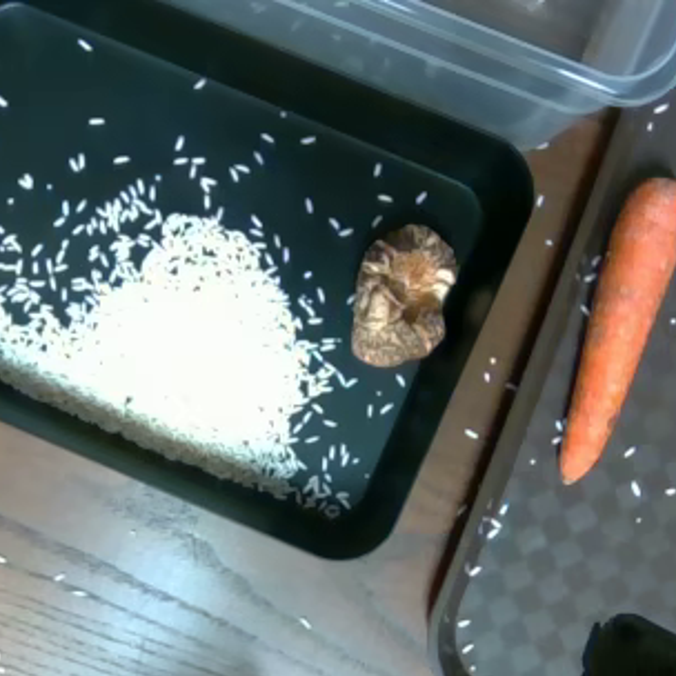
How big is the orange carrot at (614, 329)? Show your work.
Physical size ~ 13.5 cm
Edges: (561, 477), (669, 180)
Size in the image = sqrt((669 - 561)**2 + (477 - 180)**2) = 316 px
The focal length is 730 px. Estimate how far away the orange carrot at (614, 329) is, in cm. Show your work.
Depth = focal length * physical size / size in the image = 730 * 13.5 / 316 = 31.2 cm
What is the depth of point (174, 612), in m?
0.344
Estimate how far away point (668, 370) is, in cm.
32.7
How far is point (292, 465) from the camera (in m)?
0.337
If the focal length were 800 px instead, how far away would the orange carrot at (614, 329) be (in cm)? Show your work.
Depth = focal length * physical size / size in the image = 800 * 13.5 / 316 = 34.2 cm
